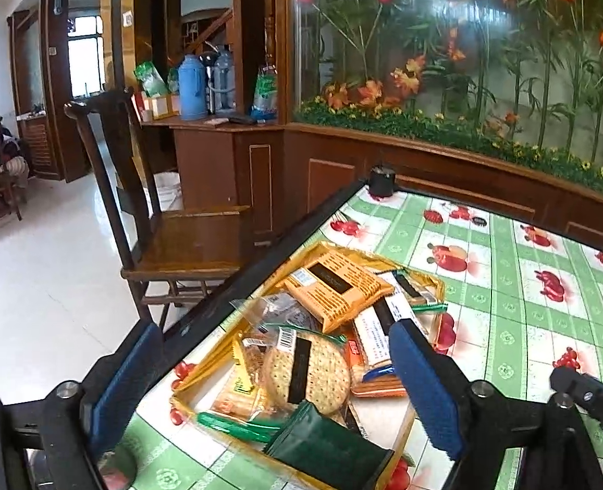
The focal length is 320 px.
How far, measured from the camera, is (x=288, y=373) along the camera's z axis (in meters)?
0.24

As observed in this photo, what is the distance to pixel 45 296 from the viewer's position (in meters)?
1.35

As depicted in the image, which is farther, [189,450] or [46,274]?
[46,274]

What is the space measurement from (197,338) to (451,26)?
137.8cm

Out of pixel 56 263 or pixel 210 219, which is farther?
pixel 56 263

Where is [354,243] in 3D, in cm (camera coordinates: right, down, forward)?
(8.8, -0.2, 52.9)

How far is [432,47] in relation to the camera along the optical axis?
1.05 m

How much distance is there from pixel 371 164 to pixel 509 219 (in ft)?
2.68

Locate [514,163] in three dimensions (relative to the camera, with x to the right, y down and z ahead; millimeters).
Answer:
(902, -326, 1104)

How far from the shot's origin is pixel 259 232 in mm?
1726

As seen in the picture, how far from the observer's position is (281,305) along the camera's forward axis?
313mm

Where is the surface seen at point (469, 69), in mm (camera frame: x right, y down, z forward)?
(707, -704, 1047)

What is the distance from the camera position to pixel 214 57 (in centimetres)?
150.9

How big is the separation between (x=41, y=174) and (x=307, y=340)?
172.48 inches

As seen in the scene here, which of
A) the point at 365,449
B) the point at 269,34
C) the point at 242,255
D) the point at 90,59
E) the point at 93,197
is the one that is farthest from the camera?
the point at 90,59

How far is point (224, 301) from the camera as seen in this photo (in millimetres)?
383

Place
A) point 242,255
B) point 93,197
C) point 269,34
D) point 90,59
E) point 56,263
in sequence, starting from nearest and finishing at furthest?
point 242,255 → point 269,34 → point 56,263 → point 93,197 → point 90,59

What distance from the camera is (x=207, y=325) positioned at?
34.6 cm

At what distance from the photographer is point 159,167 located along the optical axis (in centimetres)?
197.6

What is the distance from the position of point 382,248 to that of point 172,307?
101.9 cm

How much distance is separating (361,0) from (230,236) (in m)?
1.13

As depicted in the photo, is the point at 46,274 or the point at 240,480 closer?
the point at 240,480

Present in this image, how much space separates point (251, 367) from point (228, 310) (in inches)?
4.85
